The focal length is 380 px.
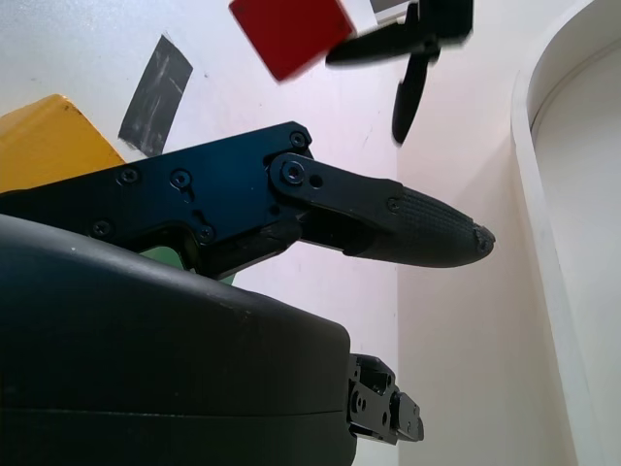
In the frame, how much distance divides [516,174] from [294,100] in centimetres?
57.7

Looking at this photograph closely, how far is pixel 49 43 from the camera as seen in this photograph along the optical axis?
17.5 cm

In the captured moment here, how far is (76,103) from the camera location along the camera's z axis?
0.602ft

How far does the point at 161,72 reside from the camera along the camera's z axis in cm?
23.8

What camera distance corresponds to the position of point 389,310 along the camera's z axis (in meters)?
0.636

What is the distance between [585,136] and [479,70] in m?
0.306

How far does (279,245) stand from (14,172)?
90 millimetres

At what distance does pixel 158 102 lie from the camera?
0.762 feet

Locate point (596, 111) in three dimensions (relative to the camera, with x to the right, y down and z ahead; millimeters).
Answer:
(672, -297, 915)

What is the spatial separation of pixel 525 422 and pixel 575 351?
6.29 inches

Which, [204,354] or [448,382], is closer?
[204,354]

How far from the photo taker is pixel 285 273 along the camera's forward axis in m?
0.350

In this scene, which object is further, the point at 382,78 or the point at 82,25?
the point at 382,78

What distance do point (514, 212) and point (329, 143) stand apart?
20.72 inches

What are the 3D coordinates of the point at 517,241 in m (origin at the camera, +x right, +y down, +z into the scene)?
(0.412, 0.015, 0.786)

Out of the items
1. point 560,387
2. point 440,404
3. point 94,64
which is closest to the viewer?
point 94,64

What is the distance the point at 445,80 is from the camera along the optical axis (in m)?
1.012

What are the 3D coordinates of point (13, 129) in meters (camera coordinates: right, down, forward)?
(-0.095, -0.032, 0.117)

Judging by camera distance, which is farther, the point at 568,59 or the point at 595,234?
the point at 568,59

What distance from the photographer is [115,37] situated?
0.209 m

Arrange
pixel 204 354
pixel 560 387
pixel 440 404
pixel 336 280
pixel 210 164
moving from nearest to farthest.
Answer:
pixel 204 354 < pixel 210 164 < pixel 336 280 < pixel 560 387 < pixel 440 404

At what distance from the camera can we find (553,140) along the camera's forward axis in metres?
0.933

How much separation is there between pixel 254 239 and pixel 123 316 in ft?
0.120
